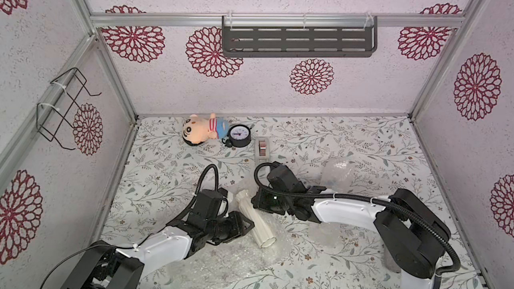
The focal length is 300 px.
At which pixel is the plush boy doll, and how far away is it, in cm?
(196, 130), 108.3 cm
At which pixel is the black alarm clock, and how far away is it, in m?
(239, 135), 1.137 m
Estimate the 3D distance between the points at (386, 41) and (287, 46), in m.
0.363
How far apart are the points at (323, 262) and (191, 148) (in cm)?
61.3
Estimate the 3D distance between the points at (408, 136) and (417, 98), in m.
0.169
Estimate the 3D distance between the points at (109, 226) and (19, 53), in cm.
53.6
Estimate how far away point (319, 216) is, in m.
0.664
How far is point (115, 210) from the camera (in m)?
0.967
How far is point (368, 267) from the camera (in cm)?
85.5
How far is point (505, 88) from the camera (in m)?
0.836
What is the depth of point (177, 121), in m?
1.228
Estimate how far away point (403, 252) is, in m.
0.504
